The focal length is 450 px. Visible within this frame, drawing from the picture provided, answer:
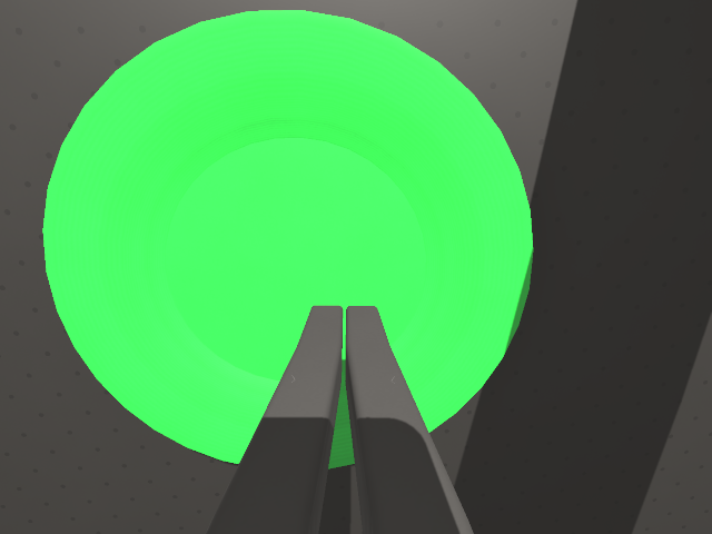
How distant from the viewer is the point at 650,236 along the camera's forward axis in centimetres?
19.6

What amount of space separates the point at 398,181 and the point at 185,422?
0.457 ft

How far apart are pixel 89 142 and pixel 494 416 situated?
21.0cm

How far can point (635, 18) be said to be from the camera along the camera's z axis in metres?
0.167

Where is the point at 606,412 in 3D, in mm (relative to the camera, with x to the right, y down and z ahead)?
(125, 72, 227)

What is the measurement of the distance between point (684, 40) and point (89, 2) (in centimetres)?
21.6

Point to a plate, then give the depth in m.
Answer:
(282,220), 0.182 m

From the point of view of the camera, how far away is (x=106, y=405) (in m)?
0.211

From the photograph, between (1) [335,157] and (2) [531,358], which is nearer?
(1) [335,157]

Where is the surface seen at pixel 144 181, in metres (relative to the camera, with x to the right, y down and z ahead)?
(-0.079, -0.032, 0.169)

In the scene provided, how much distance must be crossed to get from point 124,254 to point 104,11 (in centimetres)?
8.6

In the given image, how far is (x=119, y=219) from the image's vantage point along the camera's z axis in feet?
0.565

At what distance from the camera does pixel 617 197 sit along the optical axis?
0.190 meters

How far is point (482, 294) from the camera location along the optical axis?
18.9cm

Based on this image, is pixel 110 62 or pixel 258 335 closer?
pixel 110 62

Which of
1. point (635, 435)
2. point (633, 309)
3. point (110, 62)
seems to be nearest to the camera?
point (110, 62)

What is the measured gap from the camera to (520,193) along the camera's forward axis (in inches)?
6.77

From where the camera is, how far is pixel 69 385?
0.207 meters
